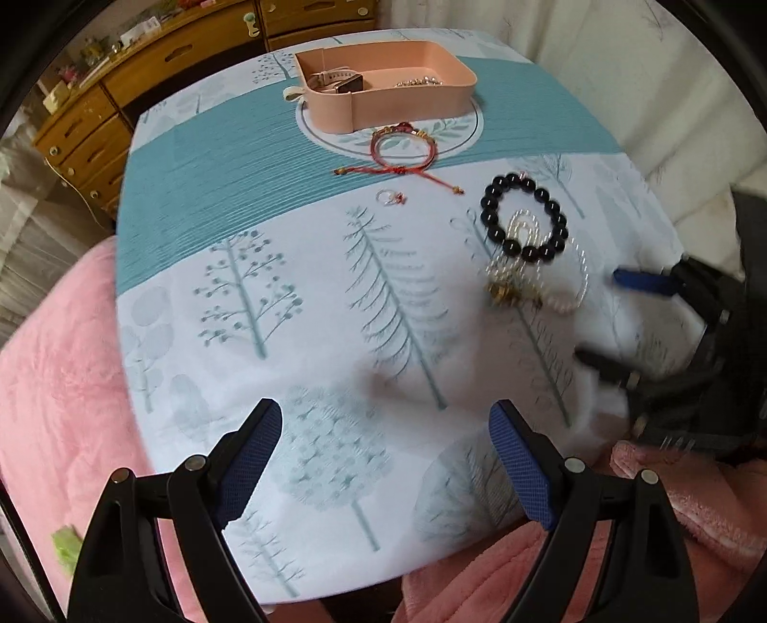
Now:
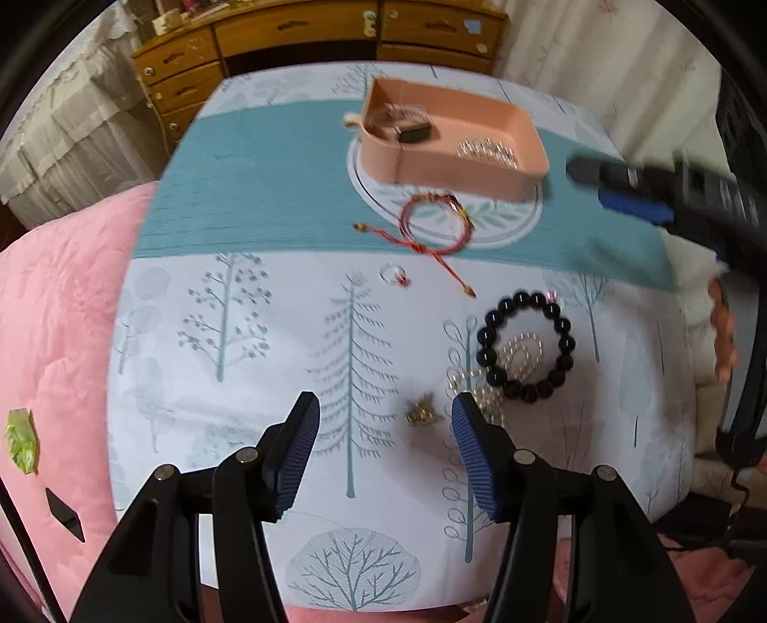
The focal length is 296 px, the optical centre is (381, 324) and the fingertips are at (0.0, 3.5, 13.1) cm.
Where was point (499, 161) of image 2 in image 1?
[433, 85]
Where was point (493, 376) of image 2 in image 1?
[509, 247]
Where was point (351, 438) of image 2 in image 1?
[419, 349]
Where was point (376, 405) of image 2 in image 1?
[427, 309]
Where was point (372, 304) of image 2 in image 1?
[382, 226]
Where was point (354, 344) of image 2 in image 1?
[382, 265]
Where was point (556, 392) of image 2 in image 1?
[566, 245]
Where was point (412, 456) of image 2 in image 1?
[479, 342]
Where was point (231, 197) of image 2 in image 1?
[201, 195]
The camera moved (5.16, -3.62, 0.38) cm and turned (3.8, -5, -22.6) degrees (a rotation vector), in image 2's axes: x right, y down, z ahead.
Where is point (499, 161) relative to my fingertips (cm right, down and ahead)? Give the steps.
In image 1: (433, 85)
Lens distortion: too large to triangulate
Depth by eye ≈ 25.4 cm
Right of the camera ≈ 12.2 cm
Down from the camera ≈ -16.9 cm
From the fingertips = (right, down, depth) − fingertips = (12.2, -16.9, 25.4) − (0.0, 3.5, 13.1) = (12.2, -20.4, 12.3) cm
Between the fingers? no
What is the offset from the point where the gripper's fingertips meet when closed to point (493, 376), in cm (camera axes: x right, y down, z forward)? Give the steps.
In image 1: (509, 247)
Lens distortion: too large to triangulate
Depth by eye ≈ 19.1 cm
Right of the camera ≈ 7.7 cm
Down from the camera ≈ 3.6 cm
From the fingertips = (right, down, depth) − fingertips = (7.7, 3.6, 19.1) − (0.0, 3.5, 13.1) = (7.7, 0.1, 6.0) cm
Between the fingers? no
